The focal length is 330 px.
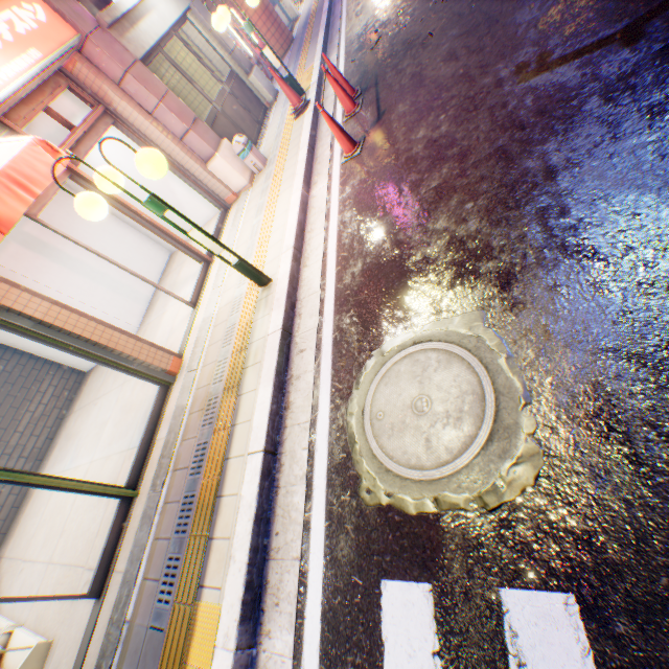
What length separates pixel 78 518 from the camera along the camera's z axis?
5164 mm

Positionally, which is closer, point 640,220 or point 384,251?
point 640,220

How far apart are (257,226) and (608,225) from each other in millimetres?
5002

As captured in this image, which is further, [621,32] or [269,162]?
[269,162]

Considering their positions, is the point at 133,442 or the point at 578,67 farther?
the point at 133,442

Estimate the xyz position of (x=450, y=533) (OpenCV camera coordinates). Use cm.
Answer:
(69, 119, 200)

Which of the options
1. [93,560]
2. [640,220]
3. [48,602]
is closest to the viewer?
[640,220]

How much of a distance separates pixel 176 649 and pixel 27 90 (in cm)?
675

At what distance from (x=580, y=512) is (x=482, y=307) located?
1.40 metres

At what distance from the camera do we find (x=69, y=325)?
4156mm

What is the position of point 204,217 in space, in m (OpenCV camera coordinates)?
(-3.20, -2.86, 8.22)

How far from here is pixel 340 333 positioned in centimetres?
348

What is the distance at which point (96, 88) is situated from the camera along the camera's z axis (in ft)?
18.6

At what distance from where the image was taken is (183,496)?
3615mm

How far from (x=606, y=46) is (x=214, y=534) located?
5.53m

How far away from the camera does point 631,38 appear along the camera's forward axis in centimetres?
278

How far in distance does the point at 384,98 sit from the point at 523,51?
2282mm

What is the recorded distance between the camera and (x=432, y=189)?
11.7 feet

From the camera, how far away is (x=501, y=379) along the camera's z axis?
222 cm

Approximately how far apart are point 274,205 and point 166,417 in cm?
383

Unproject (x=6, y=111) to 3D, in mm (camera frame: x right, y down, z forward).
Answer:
(-4236, -2885, 4324)

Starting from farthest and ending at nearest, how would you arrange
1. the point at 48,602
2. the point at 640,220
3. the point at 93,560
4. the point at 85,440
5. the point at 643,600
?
the point at 85,440 > the point at 48,602 > the point at 93,560 > the point at 640,220 > the point at 643,600

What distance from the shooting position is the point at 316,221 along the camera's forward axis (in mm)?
4965
